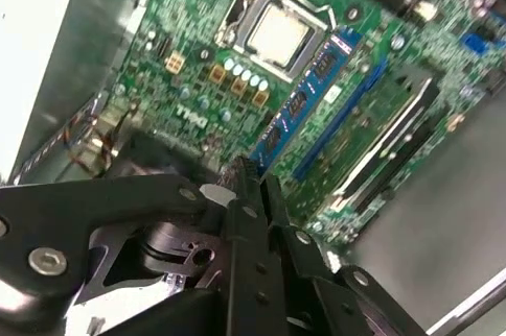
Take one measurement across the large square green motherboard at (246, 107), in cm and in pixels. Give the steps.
Actual span: about 27.9 cm
Edge pixels: (107, 107), (473, 107)
Apparent span = 473 - 107 = 366 px
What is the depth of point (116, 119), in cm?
31.0
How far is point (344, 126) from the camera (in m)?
0.300
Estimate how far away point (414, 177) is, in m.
0.341
